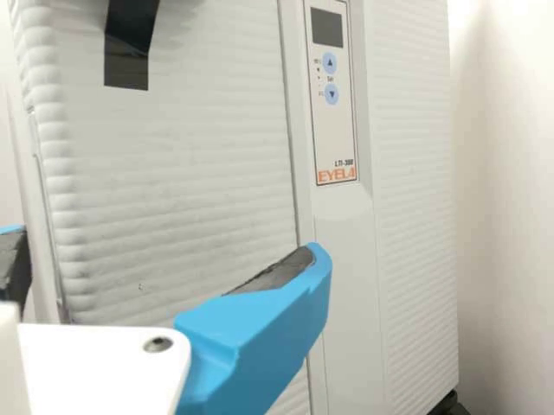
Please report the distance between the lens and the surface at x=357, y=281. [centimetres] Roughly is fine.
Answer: It's 23 cm away.
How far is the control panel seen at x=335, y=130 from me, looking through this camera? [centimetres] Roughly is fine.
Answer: The depth is 21 cm.
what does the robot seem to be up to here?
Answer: it seems to be near a white lab appliance, maybe about to open or operate it, but the exact task isn't clear.
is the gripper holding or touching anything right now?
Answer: no, it doesn't look like it's holding anything.
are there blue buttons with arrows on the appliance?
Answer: yes, there are
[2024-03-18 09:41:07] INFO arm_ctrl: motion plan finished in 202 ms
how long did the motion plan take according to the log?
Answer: the motion plan took 202 ms.
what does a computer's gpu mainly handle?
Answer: graphics and parallel calculations
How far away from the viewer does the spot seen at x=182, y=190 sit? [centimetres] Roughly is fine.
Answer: The camera is 17 cm from the spot seen at x=182, y=190.
